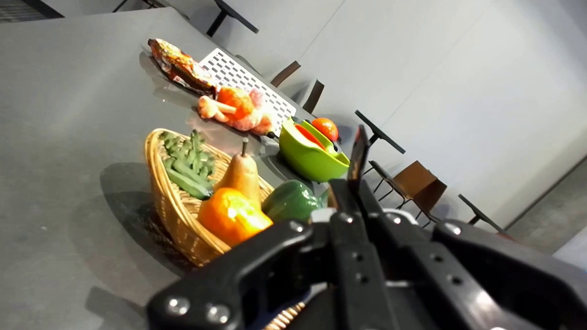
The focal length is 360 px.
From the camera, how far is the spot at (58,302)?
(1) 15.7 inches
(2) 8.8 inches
(2) 8.8 inches
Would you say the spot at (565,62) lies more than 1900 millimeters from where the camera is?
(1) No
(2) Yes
(2) Yes
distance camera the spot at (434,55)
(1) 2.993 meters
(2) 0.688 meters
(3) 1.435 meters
(1) 2.993 meters
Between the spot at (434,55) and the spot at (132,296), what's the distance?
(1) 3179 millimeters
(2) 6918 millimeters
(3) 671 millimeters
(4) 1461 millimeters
(1) 3179 millimeters
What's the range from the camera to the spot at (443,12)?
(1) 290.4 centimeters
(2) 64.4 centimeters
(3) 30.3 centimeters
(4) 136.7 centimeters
(1) 290.4 centimeters
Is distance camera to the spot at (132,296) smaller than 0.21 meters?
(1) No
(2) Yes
(1) No
